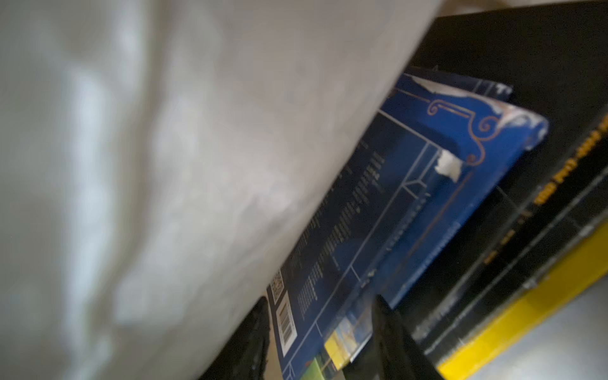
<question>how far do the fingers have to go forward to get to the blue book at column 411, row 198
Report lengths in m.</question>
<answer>0.019</answer>
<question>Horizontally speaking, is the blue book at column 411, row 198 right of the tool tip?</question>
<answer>yes</answer>
